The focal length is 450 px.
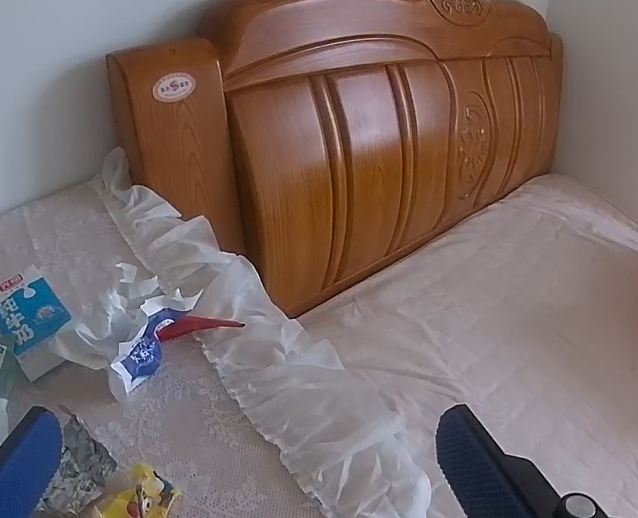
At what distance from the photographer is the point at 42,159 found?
21.44 inches

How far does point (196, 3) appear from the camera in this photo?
583 millimetres

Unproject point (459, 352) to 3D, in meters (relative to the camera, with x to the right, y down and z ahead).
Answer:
(0.274, 0.174, 0.829)

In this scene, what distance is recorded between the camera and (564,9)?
4.170ft

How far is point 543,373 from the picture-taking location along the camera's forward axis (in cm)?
81.2

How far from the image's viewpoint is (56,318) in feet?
1.12

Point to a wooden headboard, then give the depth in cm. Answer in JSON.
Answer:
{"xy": [380, 122], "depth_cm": 78.2}

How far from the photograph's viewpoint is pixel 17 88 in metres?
0.47

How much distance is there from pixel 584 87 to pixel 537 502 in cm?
171.1

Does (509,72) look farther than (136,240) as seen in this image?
Yes

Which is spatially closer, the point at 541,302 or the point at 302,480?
the point at 302,480

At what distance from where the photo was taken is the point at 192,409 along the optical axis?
1.129 feet

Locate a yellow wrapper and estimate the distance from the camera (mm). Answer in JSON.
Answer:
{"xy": [136, 516], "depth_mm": 237}

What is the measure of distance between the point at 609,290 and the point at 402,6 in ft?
2.85

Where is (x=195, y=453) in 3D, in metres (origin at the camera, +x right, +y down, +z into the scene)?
(-0.091, 0.149, 0.315)

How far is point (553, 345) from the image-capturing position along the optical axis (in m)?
0.87

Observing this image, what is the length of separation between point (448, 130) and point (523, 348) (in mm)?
478

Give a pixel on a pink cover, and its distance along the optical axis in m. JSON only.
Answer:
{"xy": [579, 372], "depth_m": 0.824}

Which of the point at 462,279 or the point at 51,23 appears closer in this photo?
the point at 51,23

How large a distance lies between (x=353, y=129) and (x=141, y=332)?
536 mm
